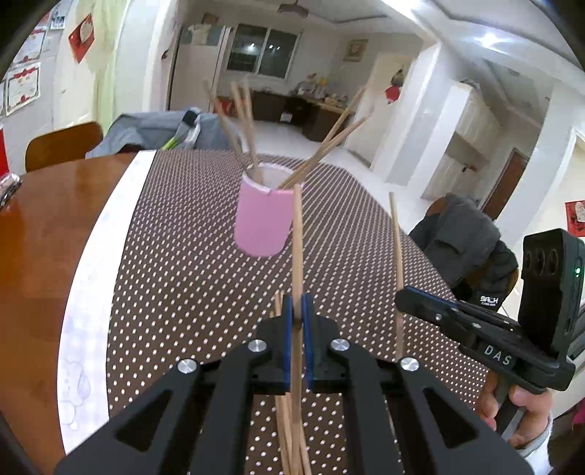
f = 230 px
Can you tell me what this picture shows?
A black gripper is over a table with a dotted dark cloth, where wooden sticks lie near a pink cup holding more of them.
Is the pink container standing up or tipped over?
It is standing upright.
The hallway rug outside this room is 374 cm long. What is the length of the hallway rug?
The hallway rug is 374 cm long.
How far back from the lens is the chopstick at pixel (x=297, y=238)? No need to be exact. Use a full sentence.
The estimated depth of the chopstick at pixel (x=297, y=238) from the camera is 14 cm.
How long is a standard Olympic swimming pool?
50 metres
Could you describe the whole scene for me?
A wooden table partly covered by a dark cloth with white dots fills much of the view, with a pink cup of wooden sticks on it and more sticks nearby. Black gripper parts reach in from the bottom, and a hand holds a black device on the right. Behind the table are chairs with clothing draped over them and a bright room with white walls.
